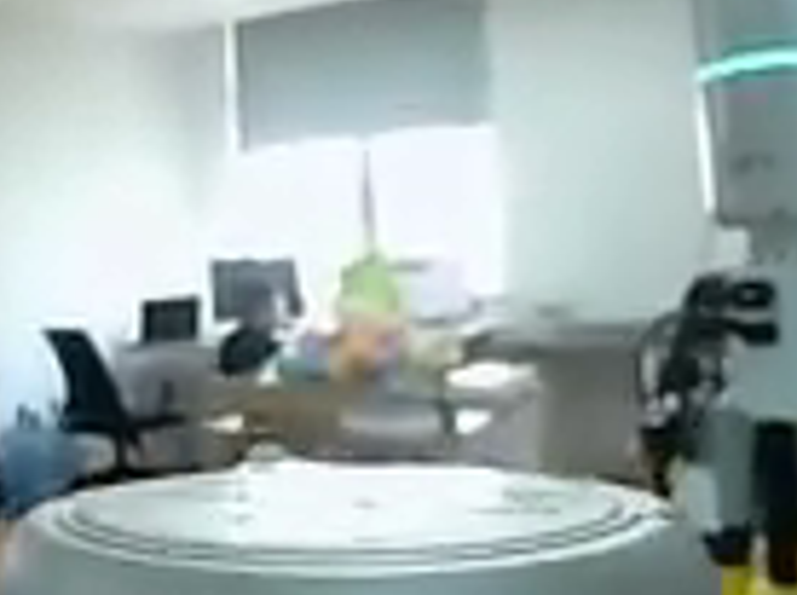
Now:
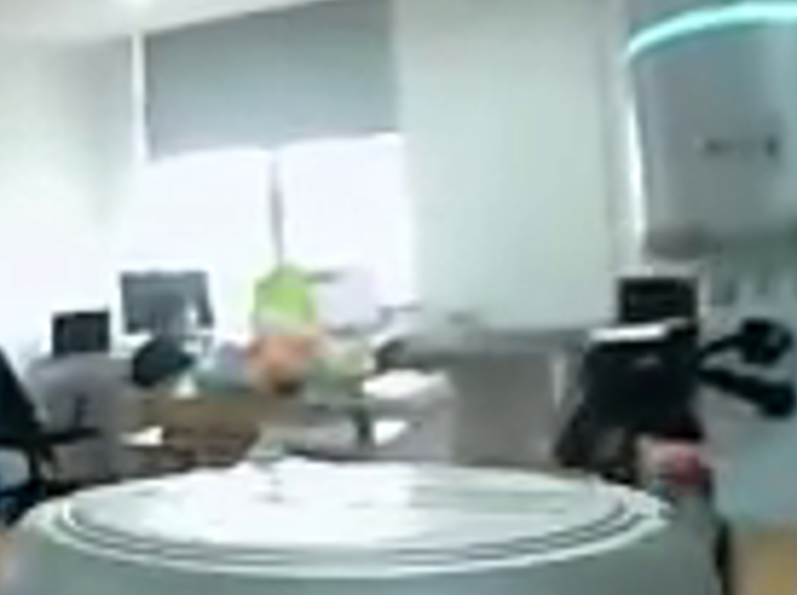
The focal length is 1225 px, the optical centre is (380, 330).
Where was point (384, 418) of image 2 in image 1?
[468, 410]
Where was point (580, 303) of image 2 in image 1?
[667, 298]
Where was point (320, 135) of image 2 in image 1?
[413, 124]
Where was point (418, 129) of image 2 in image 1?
[511, 120]
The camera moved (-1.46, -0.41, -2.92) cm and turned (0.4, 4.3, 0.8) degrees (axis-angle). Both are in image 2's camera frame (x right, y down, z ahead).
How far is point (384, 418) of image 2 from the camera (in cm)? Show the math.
Match in image 1: (468, 410)
Lens distortion: small
Corrected for the turn = (468, 410) rotated by (-0.4, -4.3, -0.8) degrees = (377, 418)
Parallax in x = 377 - 384 = -7 px, too small to triangulate
Depth ≈ 256.1 cm
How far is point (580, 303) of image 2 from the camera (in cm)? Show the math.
Match in image 1: (667, 298)
Lens distortion: small
Corrected for the turn = (667, 298) rotated by (-0.4, -4.3, -0.8) degrees = (571, 304)
Parallax in x = 571 - 580 = -9 px, too small to triangulate
Depth ≈ 543.9 cm
